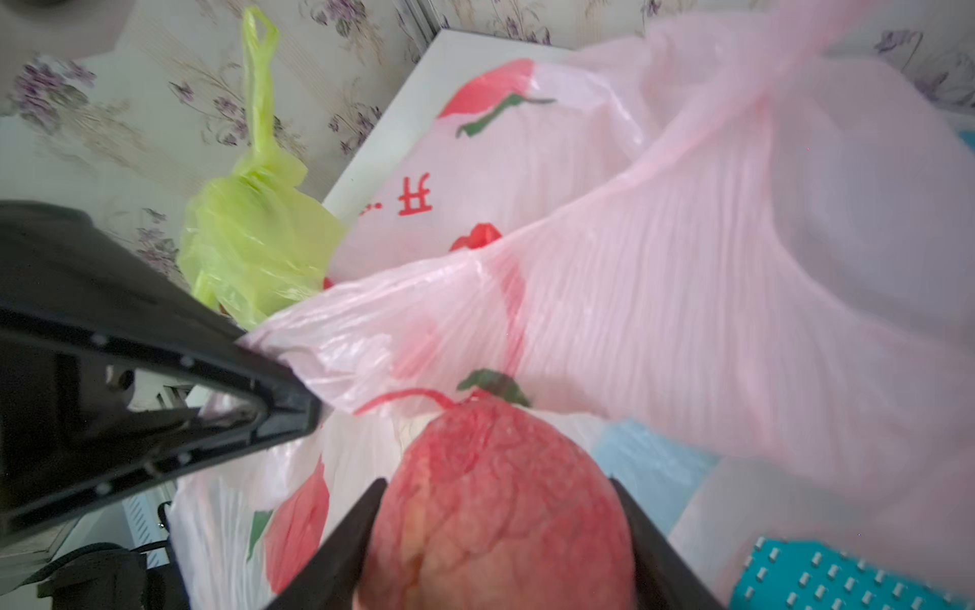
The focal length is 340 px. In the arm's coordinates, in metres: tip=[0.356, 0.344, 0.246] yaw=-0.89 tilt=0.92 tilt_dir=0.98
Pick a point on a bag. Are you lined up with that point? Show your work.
Bag: at (262, 238)
Spot straight below the gripper: (493, 498)
Offset right in the image ≈ -0.254 m
Offset up in the image ≈ 0.181 m
Image right, in the arm's axes = (cos(yaw), sin(yaw)) = (cos(-0.89), sin(-0.89)) = (0.629, -0.777)
Image up, in the arm's axes = (-sin(yaw), cos(yaw)) = (0.777, 0.629)
Move = offset right * image right + offset up * image up = -0.254 * (0.629, -0.777) + 0.181 * (0.777, 0.629) = (-0.019, 0.311) m
Target = tip + move = (0.356, 0.344) + (-0.019, 0.311) = (0.337, 0.655) m
Distance to move = sqrt((-0.019)^2 + 0.311^2) = 0.312 m
Lined up (within 0.02 m)? 0.312 >= 0.02, so no
